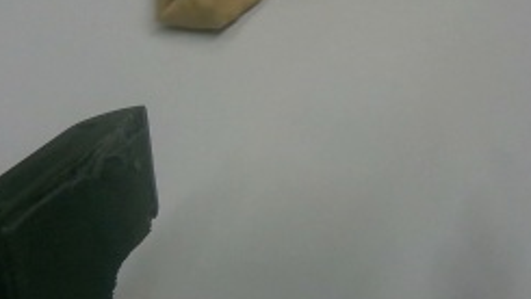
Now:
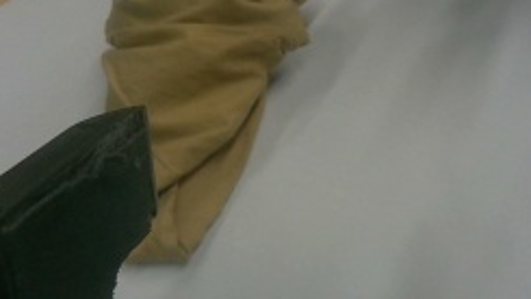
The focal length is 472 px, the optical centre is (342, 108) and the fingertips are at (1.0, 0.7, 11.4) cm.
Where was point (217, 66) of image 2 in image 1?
out of view
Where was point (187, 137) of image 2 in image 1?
out of view
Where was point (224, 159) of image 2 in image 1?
out of view
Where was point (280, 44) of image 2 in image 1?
out of view
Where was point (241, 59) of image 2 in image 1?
out of view
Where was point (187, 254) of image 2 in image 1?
[221, 25]
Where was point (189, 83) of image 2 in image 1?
out of view
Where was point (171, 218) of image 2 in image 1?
out of view
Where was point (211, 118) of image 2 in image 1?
out of view
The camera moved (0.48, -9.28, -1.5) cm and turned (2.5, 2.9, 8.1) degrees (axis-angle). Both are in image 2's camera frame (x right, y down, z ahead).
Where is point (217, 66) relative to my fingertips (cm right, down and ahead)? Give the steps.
In image 1: out of view, so can't triangulate
Depth by eye ~ 27.0 cm
Right of the camera = (x - centre x) * depth / focal length = (217 - 342) * 27.0 / 472 = -7.2 cm
Down from the camera = (y - centre y) * depth / focal length = (66 - 108) * 27.0 / 472 = -2.4 cm
From the fingertips = (right, down, depth) - fingertips = (-7.2, -2.4, 27.0) - (1.0, 0.7, 11.4) = (-8.2, -3.1, 15.6) cm
Between the fingers? no
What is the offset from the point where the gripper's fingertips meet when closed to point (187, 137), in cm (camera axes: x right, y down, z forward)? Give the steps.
In image 1: out of view, so can't triangulate
Depth by eye ~ 25.6 cm
Right of the camera = (x - centre x) * depth / focal length = (187 - 342) * 25.6 / 472 = -8.4 cm
Down from the camera = (y - centre y) * depth / focal length = (137 - 108) * 25.6 / 472 = 1.6 cm
From the fingertips = (right, down, depth) - fingertips = (-8.4, 1.6, 25.6) - (1.0, 0.7, 11.4) = (-9.4, 0.9, 14.2) cm
Between the fingers? no
